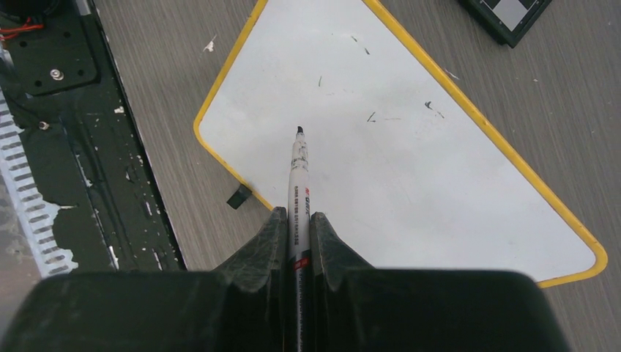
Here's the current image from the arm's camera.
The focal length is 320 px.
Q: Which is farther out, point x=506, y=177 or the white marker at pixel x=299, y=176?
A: My answer is point x=506, y=177.
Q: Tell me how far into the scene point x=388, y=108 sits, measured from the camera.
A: The depth is 21.8 centimetres.
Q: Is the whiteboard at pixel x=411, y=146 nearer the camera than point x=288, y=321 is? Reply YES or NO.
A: NO
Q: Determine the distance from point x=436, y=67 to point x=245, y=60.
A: Around 14.0 centimetres, point to point.
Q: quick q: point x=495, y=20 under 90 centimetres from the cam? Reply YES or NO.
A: YES
